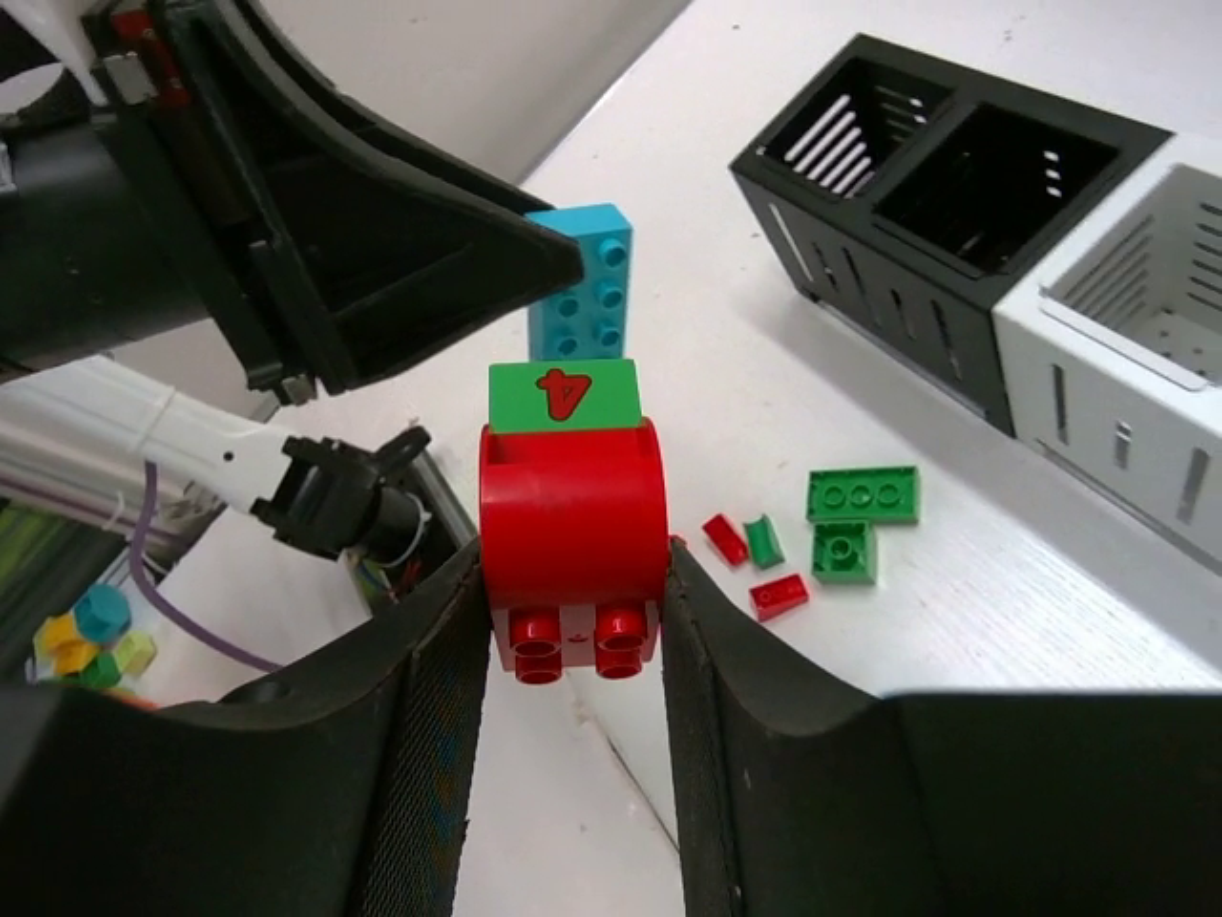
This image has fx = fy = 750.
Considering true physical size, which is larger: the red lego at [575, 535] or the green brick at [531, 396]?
red lego
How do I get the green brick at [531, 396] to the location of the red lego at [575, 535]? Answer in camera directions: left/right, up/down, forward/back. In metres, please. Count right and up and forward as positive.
(0.010, -0.026, -0.019)
